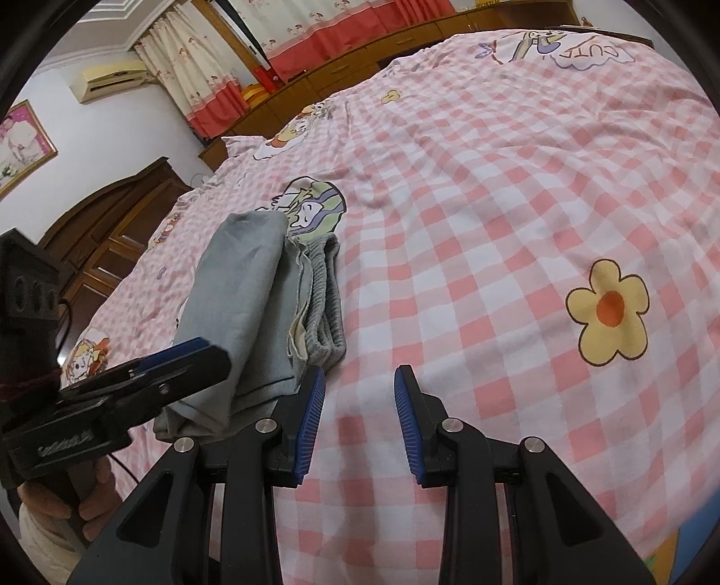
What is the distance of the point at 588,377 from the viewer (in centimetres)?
8.7

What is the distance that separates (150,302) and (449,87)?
79.3 centimetres

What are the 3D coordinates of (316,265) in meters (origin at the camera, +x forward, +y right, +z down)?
(0.208, -0.034, -0.028)

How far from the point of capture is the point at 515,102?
244 mm

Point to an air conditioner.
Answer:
(112, 78)

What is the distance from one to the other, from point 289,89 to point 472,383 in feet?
7.836

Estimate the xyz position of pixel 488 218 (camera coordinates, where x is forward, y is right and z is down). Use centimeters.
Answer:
(16.5, 8.6, -5.6)

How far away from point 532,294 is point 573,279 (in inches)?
0.99

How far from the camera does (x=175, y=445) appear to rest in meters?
0.062

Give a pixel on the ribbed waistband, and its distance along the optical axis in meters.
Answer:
(326, 306), 0.193 meters

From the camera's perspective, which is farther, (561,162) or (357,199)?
(357,199)

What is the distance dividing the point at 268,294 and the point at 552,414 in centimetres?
19.3

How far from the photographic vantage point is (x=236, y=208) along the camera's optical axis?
0.525m

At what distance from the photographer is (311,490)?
132mm

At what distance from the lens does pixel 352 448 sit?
130mm

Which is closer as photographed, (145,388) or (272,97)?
(145,388)

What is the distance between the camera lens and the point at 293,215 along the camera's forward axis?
34.0 centimetres

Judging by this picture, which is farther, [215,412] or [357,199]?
[357,199]

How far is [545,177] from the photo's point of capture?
0.497ft
